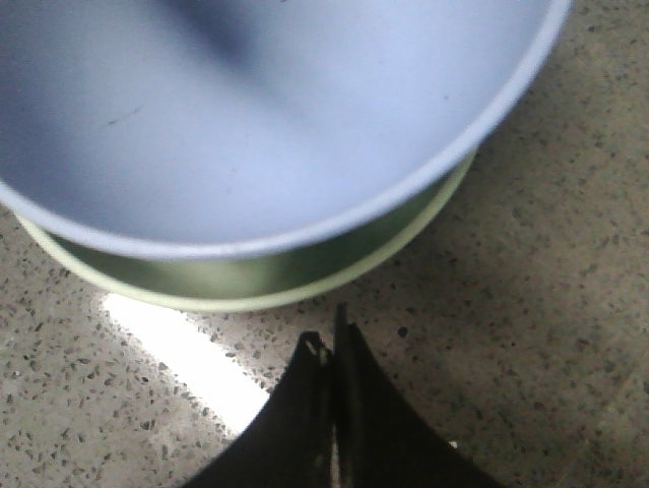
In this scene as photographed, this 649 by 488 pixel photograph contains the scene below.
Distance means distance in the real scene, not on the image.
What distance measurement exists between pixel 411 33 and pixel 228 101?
0.195 ft

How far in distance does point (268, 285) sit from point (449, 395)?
2.92 inches

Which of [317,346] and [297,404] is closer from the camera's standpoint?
[297,404]

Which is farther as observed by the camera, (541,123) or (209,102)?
(541,123)

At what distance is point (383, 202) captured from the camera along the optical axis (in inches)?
4.45

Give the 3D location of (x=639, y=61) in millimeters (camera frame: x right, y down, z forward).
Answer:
(116, -68, 186)

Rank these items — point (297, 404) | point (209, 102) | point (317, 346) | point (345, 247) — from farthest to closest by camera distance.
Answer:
point (209, 102)
point (345, 247)
point (317, 346)
point (297, 404)

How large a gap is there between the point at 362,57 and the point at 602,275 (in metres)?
0.10

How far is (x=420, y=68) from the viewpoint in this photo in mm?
133

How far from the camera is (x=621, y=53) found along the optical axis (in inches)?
7.36

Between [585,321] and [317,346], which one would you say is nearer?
[317,346]

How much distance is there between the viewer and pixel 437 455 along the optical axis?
68 millimetres

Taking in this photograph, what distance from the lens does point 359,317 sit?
0.546ft

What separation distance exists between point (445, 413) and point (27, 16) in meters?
0.17

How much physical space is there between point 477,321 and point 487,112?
8.2cm

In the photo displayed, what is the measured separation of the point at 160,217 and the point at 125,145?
2.9cm

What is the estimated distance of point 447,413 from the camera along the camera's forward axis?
158 millimetres

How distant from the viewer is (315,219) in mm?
128

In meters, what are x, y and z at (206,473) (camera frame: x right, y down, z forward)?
(-0.015, 0.029, 0.066)

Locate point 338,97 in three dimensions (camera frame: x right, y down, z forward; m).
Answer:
(0.004, -0.045, 0.151)

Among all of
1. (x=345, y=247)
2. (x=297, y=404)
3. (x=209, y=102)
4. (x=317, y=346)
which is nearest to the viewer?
(x=297, y=404)

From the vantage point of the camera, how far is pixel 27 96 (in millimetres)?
133

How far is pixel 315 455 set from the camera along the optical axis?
69mm
